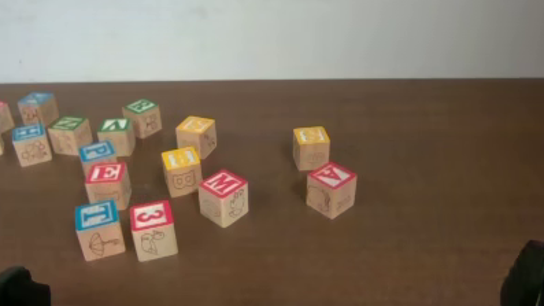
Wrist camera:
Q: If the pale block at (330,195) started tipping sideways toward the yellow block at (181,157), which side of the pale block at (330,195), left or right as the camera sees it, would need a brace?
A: left
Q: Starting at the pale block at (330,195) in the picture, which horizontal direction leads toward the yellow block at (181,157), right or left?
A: left
